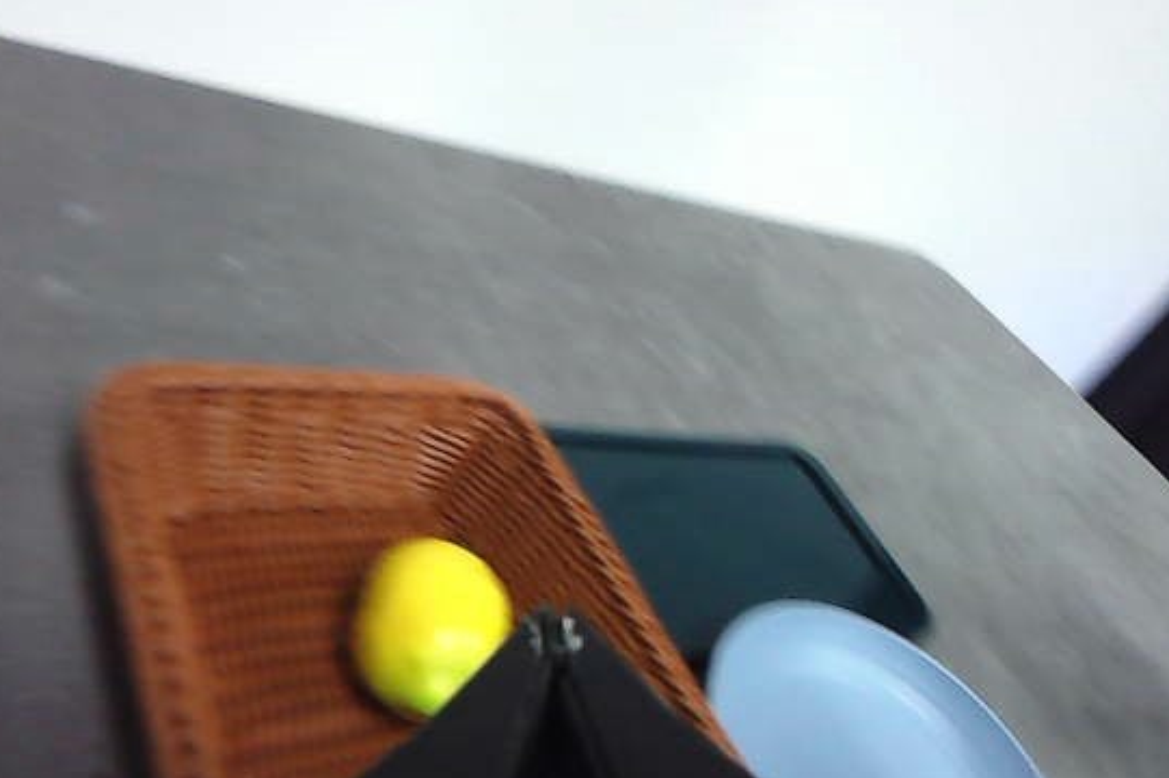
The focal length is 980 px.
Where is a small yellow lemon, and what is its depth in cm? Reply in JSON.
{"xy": [426, 621], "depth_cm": 34.7}
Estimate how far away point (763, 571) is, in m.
0.559
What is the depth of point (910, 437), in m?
0.790
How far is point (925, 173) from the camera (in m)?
1.073
